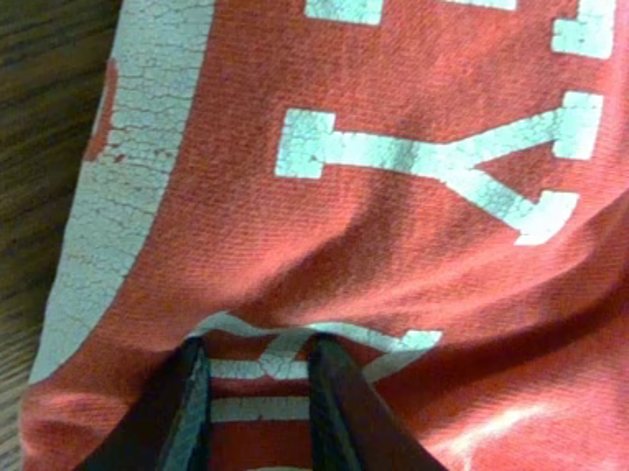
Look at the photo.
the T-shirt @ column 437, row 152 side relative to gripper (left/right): Right.
